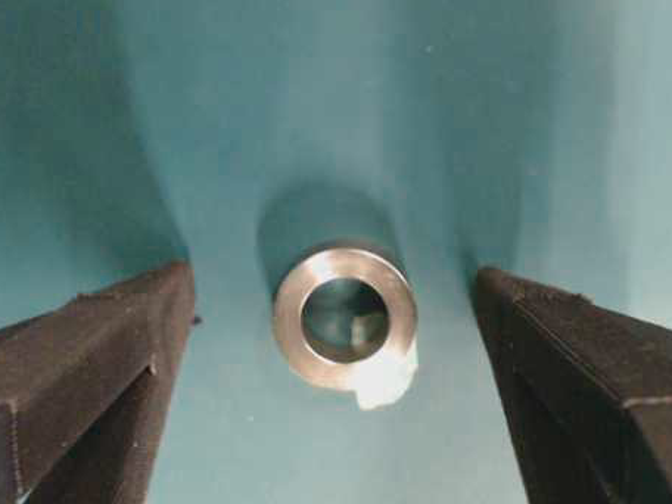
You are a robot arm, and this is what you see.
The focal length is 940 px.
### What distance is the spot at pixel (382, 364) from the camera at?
16.6 cm.

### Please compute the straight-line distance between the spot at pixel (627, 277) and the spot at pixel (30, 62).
11.3 cm.

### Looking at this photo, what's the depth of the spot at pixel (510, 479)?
18.2 cm.

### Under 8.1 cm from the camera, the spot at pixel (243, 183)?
Nope.

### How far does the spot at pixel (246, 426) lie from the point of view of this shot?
17.9 cm.

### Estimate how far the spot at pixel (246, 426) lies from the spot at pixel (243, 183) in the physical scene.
4.7 cm.

